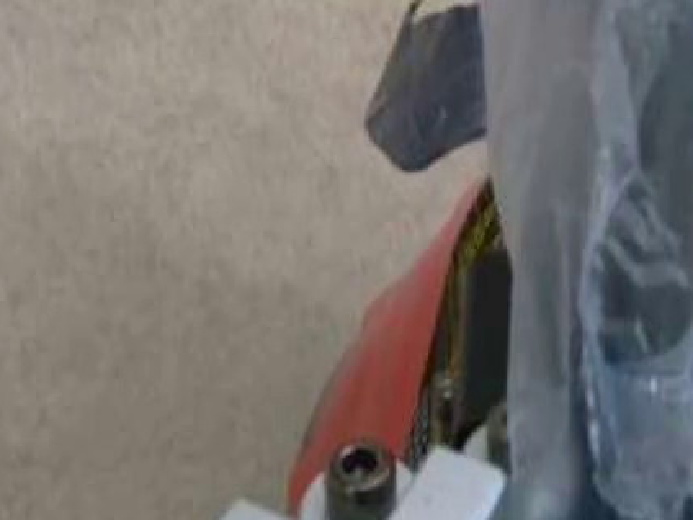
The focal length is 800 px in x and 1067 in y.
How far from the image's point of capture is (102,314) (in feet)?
1.48

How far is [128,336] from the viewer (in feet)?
1.47

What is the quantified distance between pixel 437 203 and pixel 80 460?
0.23 meters

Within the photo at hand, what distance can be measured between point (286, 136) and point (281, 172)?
2.0 cm

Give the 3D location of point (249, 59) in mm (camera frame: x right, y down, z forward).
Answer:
(-59, -95, 526)

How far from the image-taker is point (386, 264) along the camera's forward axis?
48.8 centimetres

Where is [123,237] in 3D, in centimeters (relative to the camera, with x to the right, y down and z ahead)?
(-11.8, -1.0, 46.8)

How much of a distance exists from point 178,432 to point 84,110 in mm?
156

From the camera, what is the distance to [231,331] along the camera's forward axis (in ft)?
1.50

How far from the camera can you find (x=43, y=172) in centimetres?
47.5

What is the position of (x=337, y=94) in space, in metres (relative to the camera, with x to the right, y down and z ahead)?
(-0.004, -0.081, 0.529)

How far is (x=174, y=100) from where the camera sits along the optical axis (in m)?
0.51

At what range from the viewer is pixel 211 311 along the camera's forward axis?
0.46m

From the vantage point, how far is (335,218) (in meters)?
0.49

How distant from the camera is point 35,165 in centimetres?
47.6
